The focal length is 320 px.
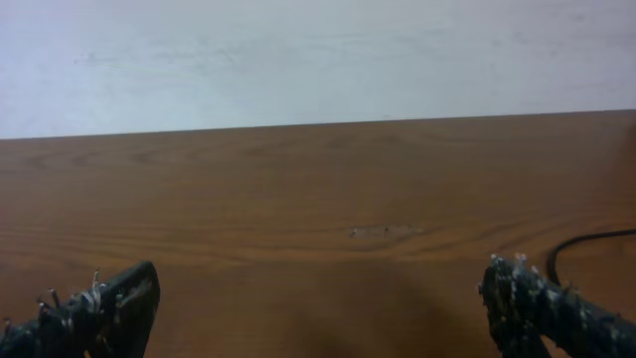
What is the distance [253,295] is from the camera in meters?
0.293

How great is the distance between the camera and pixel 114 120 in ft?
1.991

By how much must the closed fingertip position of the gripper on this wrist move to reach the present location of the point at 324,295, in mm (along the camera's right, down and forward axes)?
(9, 71, 193)

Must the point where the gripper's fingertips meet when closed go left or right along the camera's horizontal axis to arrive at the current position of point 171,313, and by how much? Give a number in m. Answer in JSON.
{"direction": "left", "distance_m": 0.126}

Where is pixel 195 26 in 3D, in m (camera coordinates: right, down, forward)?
(-0.195, -0.247, 0.522)

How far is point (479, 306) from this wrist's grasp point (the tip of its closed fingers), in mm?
234

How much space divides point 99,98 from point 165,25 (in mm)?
195

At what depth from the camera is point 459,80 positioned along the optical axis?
555 mm

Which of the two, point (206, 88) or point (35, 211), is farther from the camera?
point (206, 88)

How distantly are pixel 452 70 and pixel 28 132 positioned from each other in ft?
2.644

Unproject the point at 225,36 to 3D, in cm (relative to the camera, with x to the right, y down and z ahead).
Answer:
(-14.8, -23.2, 52.7)

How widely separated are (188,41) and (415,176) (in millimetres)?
425

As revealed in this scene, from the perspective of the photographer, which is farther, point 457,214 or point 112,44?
point 112,44

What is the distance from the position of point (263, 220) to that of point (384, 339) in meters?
0.191

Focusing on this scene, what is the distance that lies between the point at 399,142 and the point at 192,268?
36.3 centimetres

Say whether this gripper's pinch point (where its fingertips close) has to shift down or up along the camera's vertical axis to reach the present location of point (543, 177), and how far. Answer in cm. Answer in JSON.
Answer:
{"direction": "up", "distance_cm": 3.5}

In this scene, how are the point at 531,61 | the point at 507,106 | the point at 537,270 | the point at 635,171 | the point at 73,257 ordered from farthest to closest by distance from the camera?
the point at 507,106, the point at 531,61, the point at 635,171, the point at 73,257, the point at 537,270

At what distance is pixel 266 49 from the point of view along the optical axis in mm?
535

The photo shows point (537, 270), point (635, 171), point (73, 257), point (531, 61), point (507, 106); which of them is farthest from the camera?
point (507, 106)

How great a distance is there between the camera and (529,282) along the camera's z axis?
7.8 cm

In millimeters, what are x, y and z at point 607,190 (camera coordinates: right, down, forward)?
(355, 15, 387)

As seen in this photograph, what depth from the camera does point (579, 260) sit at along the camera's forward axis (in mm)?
302

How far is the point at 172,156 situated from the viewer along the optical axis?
0.536 m

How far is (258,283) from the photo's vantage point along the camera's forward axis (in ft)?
0.996

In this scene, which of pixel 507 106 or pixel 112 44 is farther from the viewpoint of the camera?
pixel 507 106

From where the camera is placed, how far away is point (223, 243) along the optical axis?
0.354 m

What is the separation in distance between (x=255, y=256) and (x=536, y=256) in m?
0.277
